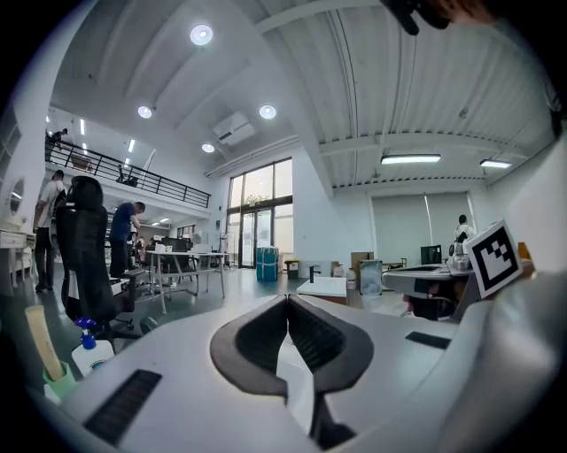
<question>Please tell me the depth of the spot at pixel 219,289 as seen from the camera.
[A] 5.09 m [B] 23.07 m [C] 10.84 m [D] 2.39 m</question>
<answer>[D] 2.39 m</answer>
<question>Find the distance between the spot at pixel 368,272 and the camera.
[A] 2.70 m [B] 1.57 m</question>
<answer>[A] 2.70 m</answer>
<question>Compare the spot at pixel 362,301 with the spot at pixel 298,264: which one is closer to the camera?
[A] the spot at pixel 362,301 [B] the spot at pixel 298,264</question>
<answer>[A] the spot at pixel 362,301</answer>
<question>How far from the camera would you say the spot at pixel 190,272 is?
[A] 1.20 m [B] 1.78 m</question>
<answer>[B] 1.78 m</answer>
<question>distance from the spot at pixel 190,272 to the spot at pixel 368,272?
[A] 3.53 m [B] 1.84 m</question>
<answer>[A] 3.53 m</answer>
